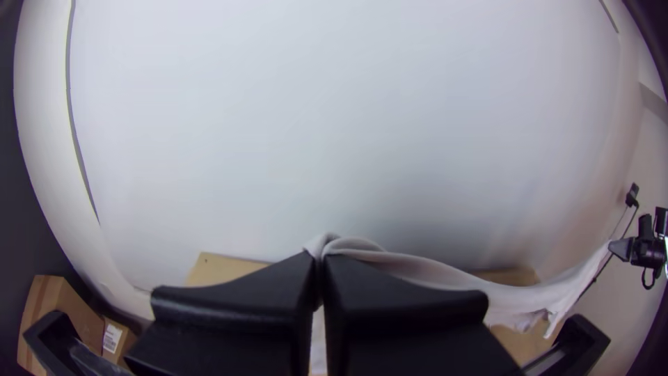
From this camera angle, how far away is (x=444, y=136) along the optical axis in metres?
0.421

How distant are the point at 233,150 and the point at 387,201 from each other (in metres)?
0.330

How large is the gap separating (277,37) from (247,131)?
0.174 meters

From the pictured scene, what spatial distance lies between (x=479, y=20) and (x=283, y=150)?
1.509ft

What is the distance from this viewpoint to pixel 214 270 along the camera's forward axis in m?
0.529

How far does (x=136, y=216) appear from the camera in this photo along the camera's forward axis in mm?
512

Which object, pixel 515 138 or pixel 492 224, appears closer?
pixel 515 138

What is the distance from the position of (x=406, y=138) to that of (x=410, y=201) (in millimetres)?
153

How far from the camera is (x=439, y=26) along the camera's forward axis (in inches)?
11.91

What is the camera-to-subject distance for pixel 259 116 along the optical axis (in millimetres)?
396

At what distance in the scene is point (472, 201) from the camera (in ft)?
1.681

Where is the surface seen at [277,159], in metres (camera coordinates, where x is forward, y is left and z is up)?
(0.442, 0.077, 0.059)

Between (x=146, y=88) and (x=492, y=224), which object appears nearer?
(x=146, y=88)

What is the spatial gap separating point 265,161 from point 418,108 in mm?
300

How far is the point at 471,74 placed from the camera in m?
0.346

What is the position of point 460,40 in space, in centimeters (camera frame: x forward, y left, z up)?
(31.2, -25.3, 26.9)

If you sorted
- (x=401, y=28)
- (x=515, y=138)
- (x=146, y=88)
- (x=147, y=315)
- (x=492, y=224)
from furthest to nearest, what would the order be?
(x=147, y=315) → (x=492, y=224) → (x=515, y=138) → (x=146, y=88) → (x=401, y=28)

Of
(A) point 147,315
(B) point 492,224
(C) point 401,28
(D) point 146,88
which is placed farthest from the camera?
(A) point 147,315

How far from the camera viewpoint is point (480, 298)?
38 mm

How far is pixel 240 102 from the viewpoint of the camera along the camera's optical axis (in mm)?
380

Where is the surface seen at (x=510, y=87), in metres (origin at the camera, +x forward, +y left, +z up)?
(0.350, -0.402, 0.217)

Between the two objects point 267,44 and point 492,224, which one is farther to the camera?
point 492,224

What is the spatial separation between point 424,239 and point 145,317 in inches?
52.44
